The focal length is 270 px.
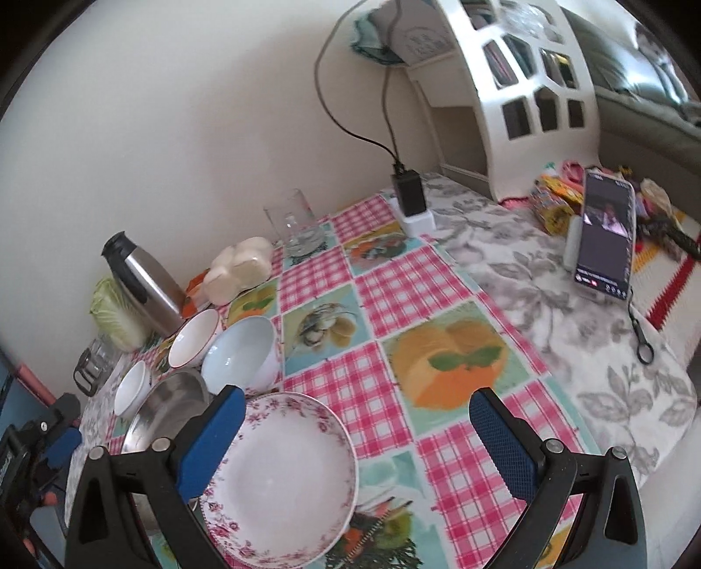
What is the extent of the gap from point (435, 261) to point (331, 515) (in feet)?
1.05

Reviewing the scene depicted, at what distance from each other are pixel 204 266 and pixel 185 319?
0.583ft

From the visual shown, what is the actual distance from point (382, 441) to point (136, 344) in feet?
2.29

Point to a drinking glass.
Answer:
[296, 228]

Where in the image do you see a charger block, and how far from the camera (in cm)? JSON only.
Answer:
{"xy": [410, 192], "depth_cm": 37.4}

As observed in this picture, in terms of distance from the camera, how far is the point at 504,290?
0.27m

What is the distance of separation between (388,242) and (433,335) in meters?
0.21

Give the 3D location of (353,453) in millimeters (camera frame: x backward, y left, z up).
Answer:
(-185, 1, -111)

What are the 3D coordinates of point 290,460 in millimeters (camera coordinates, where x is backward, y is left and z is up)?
(-226, 63, -148)

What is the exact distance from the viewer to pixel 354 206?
573 millimetres

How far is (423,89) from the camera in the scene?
1.478 ft

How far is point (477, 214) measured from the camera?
395mm

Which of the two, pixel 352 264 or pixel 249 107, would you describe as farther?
pixel 249 107

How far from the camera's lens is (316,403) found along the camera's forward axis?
0.762 ft

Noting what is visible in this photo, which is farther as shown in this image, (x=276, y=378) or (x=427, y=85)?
(x=427, y=85)

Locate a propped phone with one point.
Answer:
(606,236)

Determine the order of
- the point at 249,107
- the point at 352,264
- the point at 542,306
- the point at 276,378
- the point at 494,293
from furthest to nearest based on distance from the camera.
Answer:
the point at 249,107 > the point at 352,264 > the point at 276,378 > the point at 494,293 > the point at 542,306

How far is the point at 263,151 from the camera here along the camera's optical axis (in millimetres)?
526

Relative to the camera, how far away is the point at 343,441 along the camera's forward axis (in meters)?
0.21

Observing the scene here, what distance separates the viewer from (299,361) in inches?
12.62

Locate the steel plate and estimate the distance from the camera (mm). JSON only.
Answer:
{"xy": [170, 408], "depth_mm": 299}

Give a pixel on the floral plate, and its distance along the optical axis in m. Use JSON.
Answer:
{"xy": [280, 478], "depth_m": 0.216}
